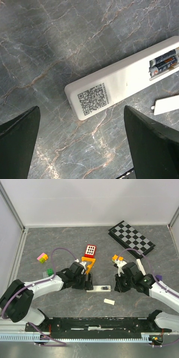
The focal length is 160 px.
So if I just push forward from here, do I pass within 20 mm of the single white remote at (117, 80)? -> No.
How far do I need to slide sideways to line up with the QR code at (94, 97)? -> Right by 12 mm.
how much further forward from the fingertips to the single white remote at (117, 80) -> About 27 mm.
Forward distance along the tool axis, fingertips to the QR code at (94, 97)? -> About 12 mm.
